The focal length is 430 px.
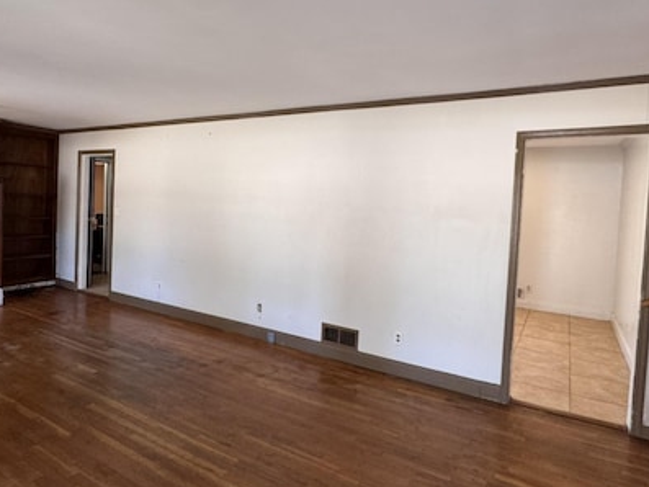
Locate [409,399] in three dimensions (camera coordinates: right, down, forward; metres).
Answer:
(0.67, 1.21, 3.45)

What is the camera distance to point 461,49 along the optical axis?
8.06 ft

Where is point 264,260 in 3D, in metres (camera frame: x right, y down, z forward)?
(-0.66, 0.17, 4.62)

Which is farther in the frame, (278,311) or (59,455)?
(278,311)

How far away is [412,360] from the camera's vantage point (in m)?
3.82

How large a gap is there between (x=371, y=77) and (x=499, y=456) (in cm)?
267

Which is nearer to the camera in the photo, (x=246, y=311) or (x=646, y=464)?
(x=646, y=464)

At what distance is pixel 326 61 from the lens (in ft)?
9.03

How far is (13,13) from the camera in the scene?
2132mm

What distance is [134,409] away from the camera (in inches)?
120

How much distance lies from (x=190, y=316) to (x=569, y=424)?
158 inches

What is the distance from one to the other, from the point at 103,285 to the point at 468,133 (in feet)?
19.8

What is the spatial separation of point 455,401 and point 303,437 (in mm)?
1332

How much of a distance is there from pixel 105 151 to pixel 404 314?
484cm

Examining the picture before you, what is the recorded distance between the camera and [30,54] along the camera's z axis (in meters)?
2.81

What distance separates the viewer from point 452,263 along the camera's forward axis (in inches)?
141

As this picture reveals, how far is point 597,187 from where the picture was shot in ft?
19.0

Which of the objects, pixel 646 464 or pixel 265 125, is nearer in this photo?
pixel 646 464

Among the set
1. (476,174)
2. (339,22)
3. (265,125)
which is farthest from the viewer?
(265,125)

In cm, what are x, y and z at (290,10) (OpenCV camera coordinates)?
(-17, -114, 200)

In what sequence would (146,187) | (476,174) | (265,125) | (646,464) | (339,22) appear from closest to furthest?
(339,22) → (646,464) → (476,174) → (265,125) → (146,187)

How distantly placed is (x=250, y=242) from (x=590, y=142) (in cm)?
453

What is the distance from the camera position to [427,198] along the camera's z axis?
3.66 meters
